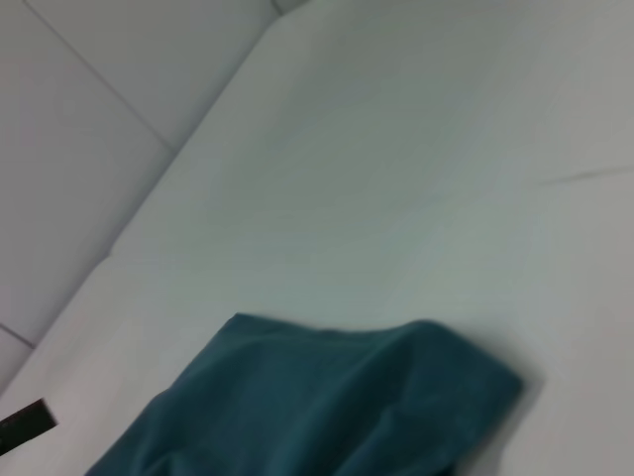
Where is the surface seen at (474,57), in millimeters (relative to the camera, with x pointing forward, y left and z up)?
(592, -148, 180)

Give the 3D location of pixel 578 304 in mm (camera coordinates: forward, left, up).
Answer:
(331, -139, -35)

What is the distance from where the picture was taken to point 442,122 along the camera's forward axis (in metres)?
0.547

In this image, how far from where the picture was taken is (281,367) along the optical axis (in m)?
0.445

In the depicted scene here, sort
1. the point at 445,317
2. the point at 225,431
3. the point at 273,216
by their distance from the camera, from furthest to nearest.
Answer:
the point at 273,216, the point at 225,431, the point at 445,317

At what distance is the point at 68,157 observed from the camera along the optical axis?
0.898m

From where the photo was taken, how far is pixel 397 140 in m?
0.576

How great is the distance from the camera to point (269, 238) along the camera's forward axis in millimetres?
607

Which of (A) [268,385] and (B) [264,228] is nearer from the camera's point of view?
(A) [268,385]

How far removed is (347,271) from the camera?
48.5 centimetres

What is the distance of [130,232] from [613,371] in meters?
0.742

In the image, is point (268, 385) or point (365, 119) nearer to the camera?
point (268, 385)

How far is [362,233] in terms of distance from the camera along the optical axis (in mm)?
508

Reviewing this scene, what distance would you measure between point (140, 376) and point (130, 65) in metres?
0.580

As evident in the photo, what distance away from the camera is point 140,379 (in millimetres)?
584

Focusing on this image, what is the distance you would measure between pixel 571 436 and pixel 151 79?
2.932 feet

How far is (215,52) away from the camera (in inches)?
42.95

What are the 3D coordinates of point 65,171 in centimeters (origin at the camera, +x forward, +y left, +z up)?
(89.3, 37.9, 10.3)

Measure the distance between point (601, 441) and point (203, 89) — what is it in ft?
3.077

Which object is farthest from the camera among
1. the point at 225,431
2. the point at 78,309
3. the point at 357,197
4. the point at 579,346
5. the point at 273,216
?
the point at 78,309

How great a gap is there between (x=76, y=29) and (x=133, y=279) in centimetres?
41.6

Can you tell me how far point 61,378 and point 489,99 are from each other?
559 mm

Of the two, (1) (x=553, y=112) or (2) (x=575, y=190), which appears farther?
(1) (x=553, y=112)
